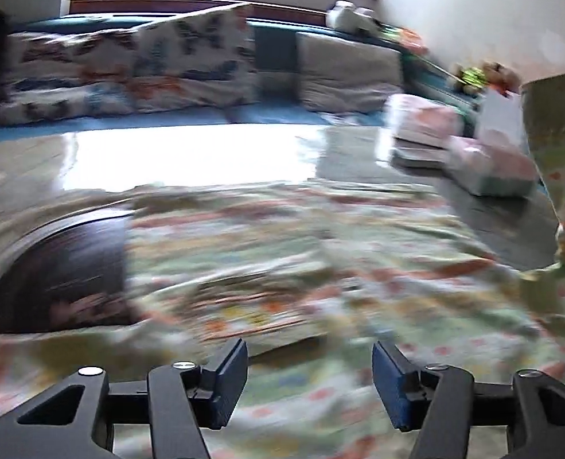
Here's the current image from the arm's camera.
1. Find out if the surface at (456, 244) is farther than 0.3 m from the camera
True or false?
True
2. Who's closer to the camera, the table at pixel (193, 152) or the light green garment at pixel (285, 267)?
light green garment
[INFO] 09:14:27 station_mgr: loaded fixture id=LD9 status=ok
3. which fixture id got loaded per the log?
The loaded fixture id is LD9.
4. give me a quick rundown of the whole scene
A patterned garment or cloth in pale green, red and white is spread out on a shiny dark table, with two black gripper jaws at the bottom of the frame. Behind the table is a blue seat with patterned and plain cushions. Some pink and white packages sit on the right side of the table.
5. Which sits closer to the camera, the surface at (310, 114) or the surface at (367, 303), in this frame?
surface at (367, 303)
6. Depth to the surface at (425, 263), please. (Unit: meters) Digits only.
0.357
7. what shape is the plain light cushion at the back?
It's roughly square.
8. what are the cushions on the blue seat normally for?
They're for leaning or resting on comfortably while sitting.
